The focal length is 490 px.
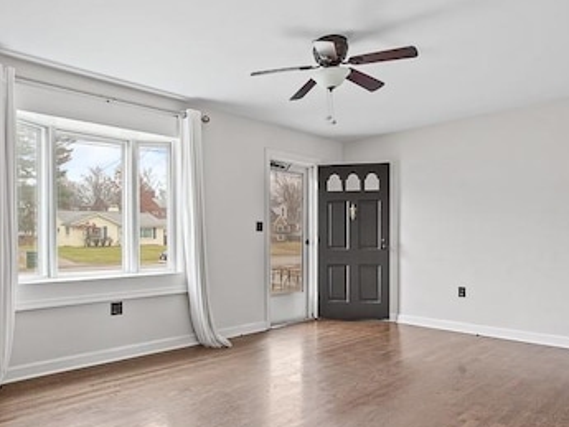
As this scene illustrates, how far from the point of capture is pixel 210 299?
16.0ft

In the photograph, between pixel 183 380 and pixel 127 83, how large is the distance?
2516 millimetres

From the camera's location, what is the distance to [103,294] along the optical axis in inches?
157

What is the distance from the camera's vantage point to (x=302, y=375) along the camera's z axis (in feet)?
12.7

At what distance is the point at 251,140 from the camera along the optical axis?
555 cm

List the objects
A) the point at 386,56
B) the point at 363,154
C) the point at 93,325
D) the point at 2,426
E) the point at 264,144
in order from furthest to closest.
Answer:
the point at 363,154 > the point at 264,144 > the point at 93,325 > the point at 386,56 > the point at 2,426

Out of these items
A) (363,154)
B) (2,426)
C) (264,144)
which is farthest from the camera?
(363,154)

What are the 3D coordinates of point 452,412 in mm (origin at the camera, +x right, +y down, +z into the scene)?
(1018, 1243, 3170)

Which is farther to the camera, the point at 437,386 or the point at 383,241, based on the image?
the point at 383,241

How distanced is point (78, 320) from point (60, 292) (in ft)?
0.96

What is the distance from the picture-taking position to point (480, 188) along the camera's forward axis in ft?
19.1

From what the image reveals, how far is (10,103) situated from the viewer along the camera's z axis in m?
3.35

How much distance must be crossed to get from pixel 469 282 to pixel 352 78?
3.13 meters

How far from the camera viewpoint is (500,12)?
3284mm

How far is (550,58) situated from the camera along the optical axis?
4.14 m

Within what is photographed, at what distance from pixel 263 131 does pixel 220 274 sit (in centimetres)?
174

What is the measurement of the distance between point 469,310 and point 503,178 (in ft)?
4.84

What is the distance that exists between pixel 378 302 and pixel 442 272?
0.85 m

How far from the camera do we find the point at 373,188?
6.53m

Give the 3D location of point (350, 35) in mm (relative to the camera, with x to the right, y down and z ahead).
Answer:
(409, -1172, 3482)

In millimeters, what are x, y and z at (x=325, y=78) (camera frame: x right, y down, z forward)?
(263, -943, 3647)

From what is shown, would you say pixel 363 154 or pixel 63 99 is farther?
pixel 363 154

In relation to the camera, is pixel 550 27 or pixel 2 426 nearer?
pixel 2 426
